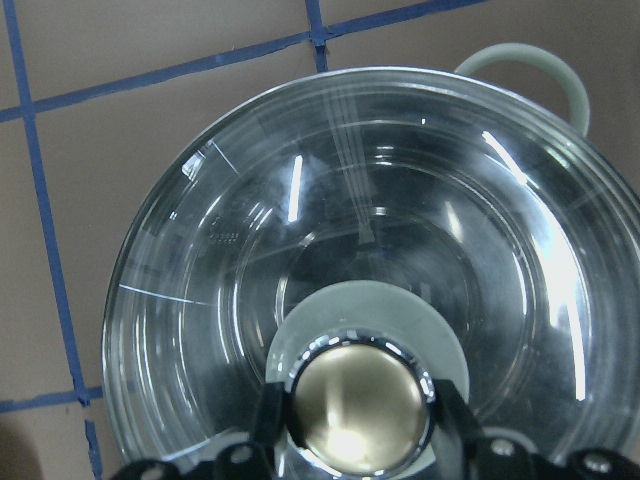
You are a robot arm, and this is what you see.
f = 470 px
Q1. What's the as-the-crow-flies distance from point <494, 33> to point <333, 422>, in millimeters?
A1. 303 mm.

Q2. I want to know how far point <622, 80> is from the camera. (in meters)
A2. 0.324 m.

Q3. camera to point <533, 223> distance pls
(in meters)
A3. 0.237 m.

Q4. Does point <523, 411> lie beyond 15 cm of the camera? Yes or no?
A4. Yes.

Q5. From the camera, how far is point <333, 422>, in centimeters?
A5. 15.1 cm.

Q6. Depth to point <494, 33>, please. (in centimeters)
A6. 33.5 cm.

